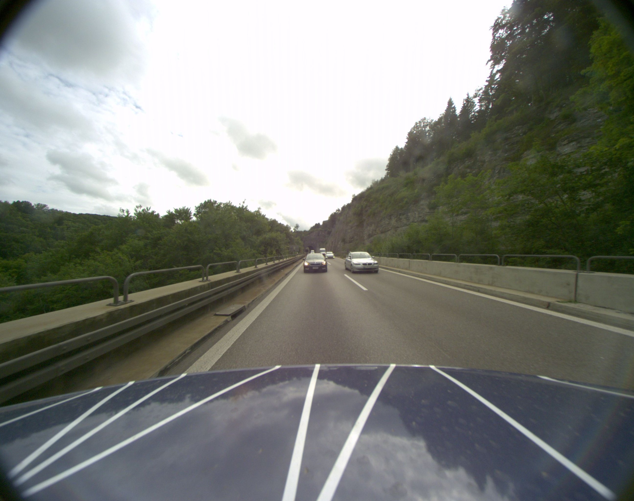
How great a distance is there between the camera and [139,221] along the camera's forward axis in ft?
116

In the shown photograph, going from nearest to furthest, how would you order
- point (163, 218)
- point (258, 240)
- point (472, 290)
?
1. point (472, 290)
2. point (163, 218)
3. point (258, 240)

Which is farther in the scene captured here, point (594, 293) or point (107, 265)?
point (107, 265)

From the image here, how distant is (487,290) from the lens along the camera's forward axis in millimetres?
7899

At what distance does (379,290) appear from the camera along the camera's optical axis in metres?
9.20

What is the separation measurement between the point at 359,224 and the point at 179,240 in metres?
58.2

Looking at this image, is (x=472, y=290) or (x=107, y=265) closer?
(x=472, y=290)

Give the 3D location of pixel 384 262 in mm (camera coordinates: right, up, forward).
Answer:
(5979, -878, 20211)

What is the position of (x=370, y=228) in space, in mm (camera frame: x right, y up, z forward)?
(15738, 7356, 66544)

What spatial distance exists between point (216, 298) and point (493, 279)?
29.5ft

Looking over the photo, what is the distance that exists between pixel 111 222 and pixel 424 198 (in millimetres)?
59575

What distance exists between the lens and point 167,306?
12.6 feet

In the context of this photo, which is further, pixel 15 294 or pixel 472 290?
pixel 15 294

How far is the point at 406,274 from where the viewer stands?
13.8m

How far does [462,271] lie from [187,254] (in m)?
32.7

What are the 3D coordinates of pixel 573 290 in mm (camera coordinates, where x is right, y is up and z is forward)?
(6230, -905, 5423)

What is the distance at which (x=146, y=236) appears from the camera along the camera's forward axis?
36703mm

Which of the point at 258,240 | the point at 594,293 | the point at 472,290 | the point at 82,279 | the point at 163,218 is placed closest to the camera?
the point at 594,293

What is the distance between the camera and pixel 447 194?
76.3 feet

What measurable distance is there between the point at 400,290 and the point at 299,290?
13.8 ft

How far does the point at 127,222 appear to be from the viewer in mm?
33641

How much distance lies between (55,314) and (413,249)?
143 feet

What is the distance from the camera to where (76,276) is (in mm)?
22948
